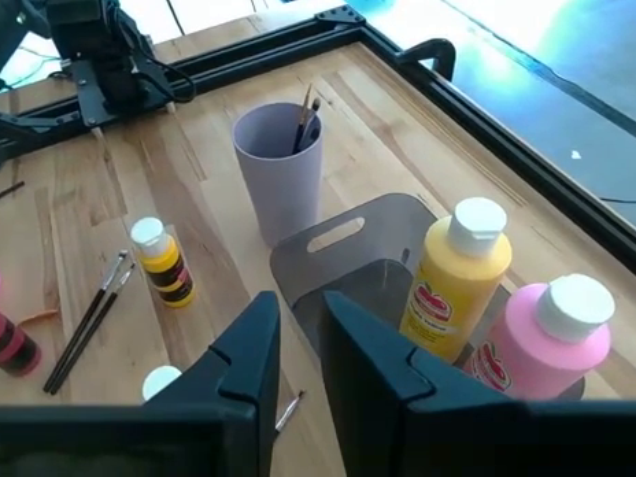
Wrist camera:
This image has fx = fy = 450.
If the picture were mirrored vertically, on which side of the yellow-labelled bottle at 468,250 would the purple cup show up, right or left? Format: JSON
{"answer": "left"}

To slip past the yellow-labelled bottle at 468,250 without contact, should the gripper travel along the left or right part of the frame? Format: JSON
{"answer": "left"}

